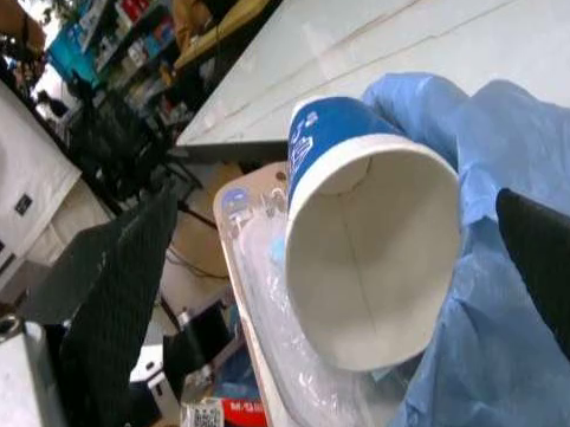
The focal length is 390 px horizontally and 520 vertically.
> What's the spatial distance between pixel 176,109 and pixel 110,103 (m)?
around 0.7 m
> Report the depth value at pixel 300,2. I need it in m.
around 0.9 m
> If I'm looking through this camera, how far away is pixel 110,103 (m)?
around 3.5 m
